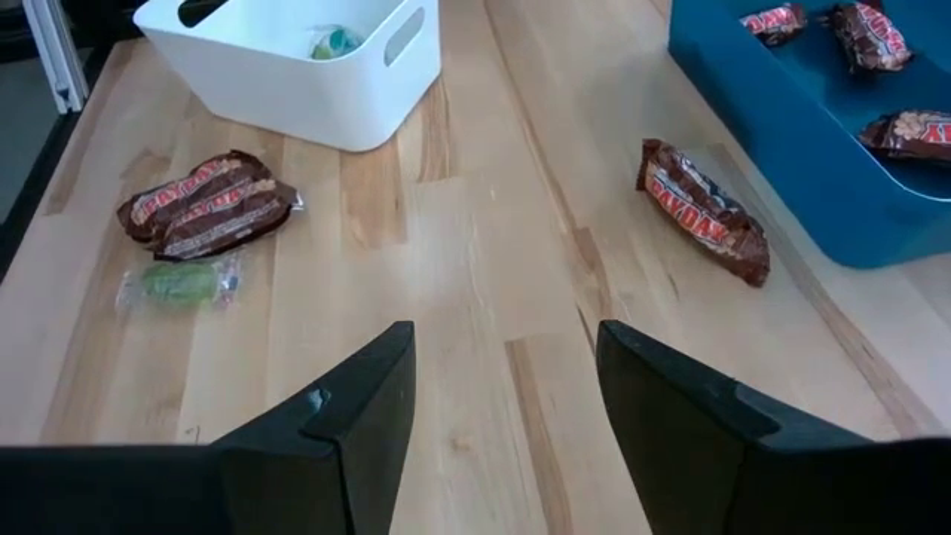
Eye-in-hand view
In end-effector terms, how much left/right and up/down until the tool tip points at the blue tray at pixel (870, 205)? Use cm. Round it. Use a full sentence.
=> Lining up the fingers on the blue tray means moving them 18 cm right and 0 cm up.
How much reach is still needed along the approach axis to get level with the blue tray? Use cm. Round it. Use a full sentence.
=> Counting only the direction the gripper points, the blue tray is ahead of the jaw tips by 13 cm.
